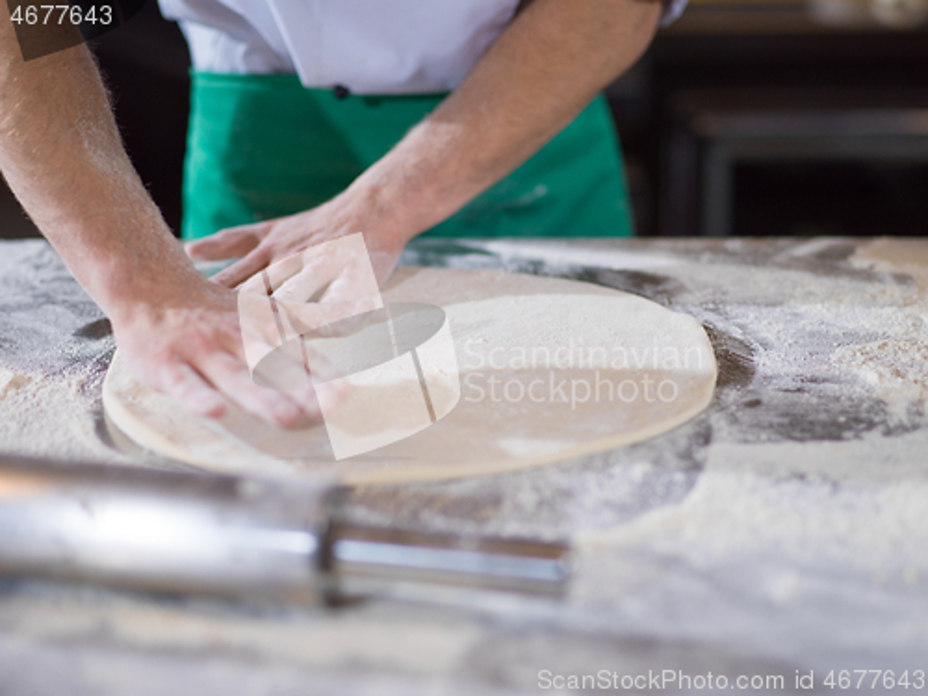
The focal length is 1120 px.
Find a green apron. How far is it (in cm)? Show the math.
Location: (353, 132)
Endpoints: (190, 140), (624, 188)
Apparent size = sqrt((624 - 190)^2 + (188 - 140)^2) = 437 px
Physical size: about 40.6 cm
Depth = focal length * physical size / apparent size = 1120 * 40.6 / 437 = 104.1 cm
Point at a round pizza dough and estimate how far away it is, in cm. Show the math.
Location: (505, 386)
Endpoints: (138, 442), (711, 353)
Apparent size = sqrt((711 - 138)^2 + (442 - 353)^2) = 580 px
Physical size: about 36.5 cm
Depth = focal length * physical size / apparent size = 1120 * 36.5 / 580 = 70.5 cm
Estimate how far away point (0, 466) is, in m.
0.574
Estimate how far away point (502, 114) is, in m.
0.923
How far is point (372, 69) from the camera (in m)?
0.945
